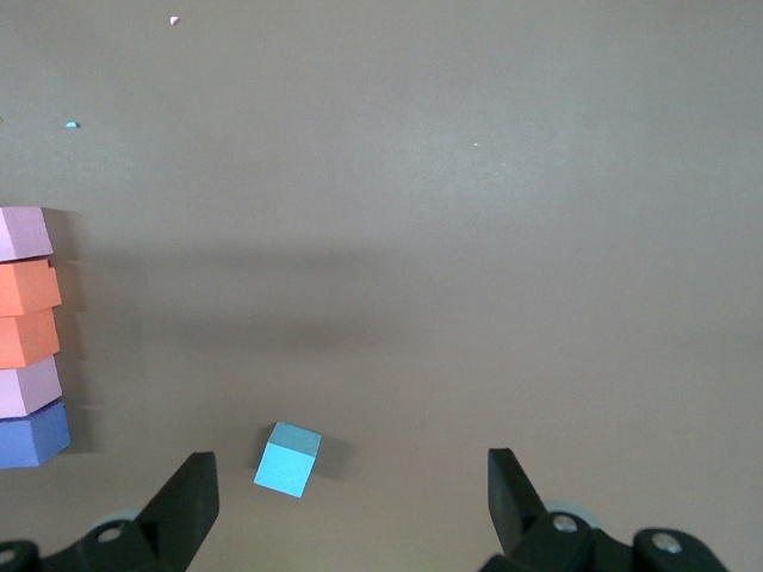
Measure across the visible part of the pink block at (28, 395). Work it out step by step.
Real size ≈ 5.5 cm
Opposite edges: (22, 369), (33, 411)
Apparent size = sqrt((33 - 22)^2 + (411 - 369)^2) = 43 px
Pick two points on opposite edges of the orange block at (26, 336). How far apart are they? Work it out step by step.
Real size ≈ 5.7 cm
Opposite edges: (22, 315), (31, 362)
Apparent size = sqrt((31 - 22)^2 + (362 - 315)^2) = 48 px
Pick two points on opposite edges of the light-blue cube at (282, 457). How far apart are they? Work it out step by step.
Real size ≈ 6.1 cm
Opposite edges: (264, 451), (312, 467)
Apparent size = sqrt((312 - 264)^2 + (467 - 451)^2) = 51 px
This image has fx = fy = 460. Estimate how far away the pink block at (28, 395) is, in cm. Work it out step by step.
Distance = focal length * real size / apparent size = 460 * 5.5 / 43 = 58.8 cm
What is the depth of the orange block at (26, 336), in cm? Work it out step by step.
Distance = focal length * real size / apparent size = 460 * 5.7 / 48 = 54.6 cm
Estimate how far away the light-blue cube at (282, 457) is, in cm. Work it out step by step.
Distance = focal length * real size / apparent size = 460 * 6.1 / 51 = 55.0 cm
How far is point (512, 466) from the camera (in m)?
0.132
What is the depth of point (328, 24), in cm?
52.4
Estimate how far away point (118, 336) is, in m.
0.592
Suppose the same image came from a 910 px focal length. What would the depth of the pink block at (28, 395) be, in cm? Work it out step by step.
Distance = focal length * real size / apparent size = 910 * 5.5 / 43 = 116.4 cm
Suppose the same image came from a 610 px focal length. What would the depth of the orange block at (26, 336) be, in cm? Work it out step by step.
Distance = focal length * real size / apparent size = 610 * 5.7 / 48 = 72.4 cm
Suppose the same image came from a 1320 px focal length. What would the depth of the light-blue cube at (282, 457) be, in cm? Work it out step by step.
Distance = focal length * real size / apparent size = 1320 * 6.1 / 51 = 157.9 cm
